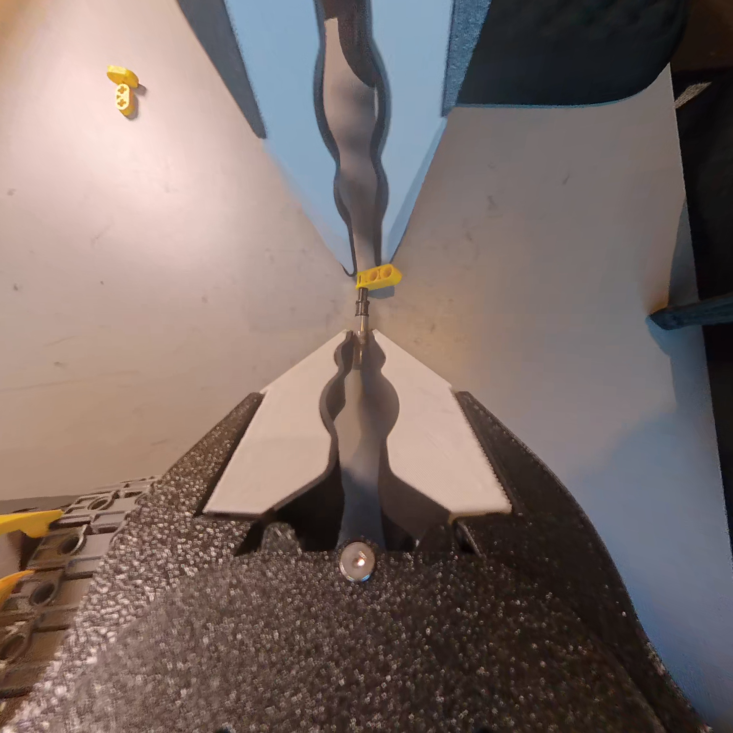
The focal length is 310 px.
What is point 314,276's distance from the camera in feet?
0.52

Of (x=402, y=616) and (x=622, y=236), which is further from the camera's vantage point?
(x=622, y=236)

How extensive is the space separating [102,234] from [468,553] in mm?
216

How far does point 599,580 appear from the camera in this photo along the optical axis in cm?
5.3

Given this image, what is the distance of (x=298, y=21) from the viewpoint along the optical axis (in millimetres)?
88

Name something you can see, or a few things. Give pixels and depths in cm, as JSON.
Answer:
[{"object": "small yellow beam", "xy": [377, 276], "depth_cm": 14.8}, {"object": "thin dark pin", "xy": [362, 313], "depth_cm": 15.2}, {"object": "pale table", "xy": [159, 277], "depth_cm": 15.9}]

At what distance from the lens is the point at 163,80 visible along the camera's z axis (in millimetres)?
173

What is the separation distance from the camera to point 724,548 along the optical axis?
142 mm

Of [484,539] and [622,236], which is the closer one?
[484,539]

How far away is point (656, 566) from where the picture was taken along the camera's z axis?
141 mm

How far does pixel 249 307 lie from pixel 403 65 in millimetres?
114

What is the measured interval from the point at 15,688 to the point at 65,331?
142mm

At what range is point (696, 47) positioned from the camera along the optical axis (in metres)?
0.25

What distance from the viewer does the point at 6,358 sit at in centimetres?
15.3

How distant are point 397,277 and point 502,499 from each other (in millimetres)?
106

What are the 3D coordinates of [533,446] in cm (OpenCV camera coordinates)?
(8.1, 3.9, 14.9)

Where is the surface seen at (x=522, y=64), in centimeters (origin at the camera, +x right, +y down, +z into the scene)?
(8.0, -15.4, 15.7)

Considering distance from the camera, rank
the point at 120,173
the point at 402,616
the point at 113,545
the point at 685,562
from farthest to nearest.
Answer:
the point at 120,173, the point at 685,562, the point at 113,545, the point at 402,616
